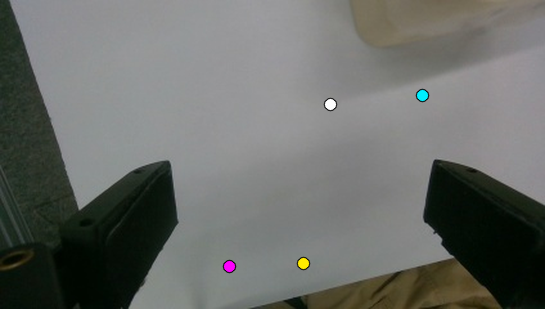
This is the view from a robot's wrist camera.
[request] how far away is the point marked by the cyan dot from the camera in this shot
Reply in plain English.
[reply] The depth is 11.7 inches.
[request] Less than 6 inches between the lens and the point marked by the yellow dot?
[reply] no
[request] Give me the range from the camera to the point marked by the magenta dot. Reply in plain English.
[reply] 12.2 inches or so.
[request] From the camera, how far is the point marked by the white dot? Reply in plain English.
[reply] 11.5 inches.
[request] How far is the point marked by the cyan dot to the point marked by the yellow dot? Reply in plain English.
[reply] It's about 8.9 inches.
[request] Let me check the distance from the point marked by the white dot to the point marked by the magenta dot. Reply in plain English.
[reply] My estimate is 8.1 inches.
